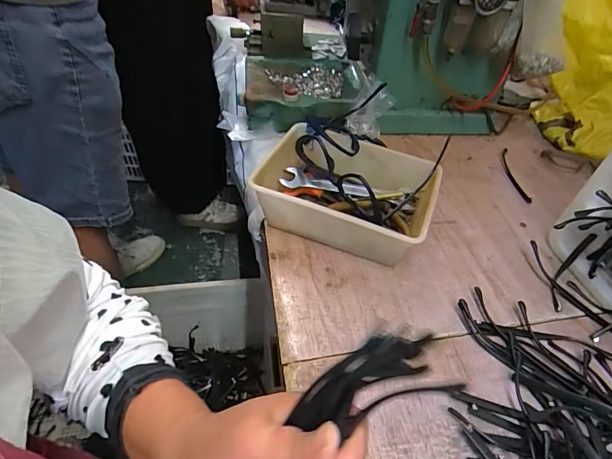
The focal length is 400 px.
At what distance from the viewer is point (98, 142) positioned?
71.3 cm

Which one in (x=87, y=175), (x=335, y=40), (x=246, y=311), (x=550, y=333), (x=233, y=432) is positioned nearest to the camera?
(x=233, y=432)

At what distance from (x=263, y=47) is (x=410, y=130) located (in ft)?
1.009

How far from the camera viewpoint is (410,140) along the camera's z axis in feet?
2.185

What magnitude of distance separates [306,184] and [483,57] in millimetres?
338

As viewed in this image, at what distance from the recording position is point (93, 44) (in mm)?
630

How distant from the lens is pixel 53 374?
267 mm

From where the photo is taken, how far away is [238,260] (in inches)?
56.86

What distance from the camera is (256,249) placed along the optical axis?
1.957 ft

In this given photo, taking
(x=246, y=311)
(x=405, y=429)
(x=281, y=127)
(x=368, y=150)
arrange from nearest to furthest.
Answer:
(x=405, y=429)
(x=368, y=150)
(x=281, y=127)
(x=246, y=311)

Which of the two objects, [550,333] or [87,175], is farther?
[87,175]

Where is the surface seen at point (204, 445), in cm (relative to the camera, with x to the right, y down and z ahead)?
(-5.5, 11.7, 22.1)

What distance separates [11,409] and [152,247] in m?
1.257

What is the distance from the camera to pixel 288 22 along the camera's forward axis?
0.705m

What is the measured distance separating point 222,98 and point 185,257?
0.725 m

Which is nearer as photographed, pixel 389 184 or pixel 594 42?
pixel 389 184

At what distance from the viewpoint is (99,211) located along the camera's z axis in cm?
78.7

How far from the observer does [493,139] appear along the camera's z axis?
2.212 ft

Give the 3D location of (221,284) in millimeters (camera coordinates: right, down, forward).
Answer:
(-194, 128, 943)

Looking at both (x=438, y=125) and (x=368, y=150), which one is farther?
(x=438, y=125)

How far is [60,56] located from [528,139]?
758 millimetres

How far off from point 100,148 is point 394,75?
0.512 metres

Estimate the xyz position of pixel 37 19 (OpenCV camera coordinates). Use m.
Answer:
(-0.355, -0.280, 0.563)
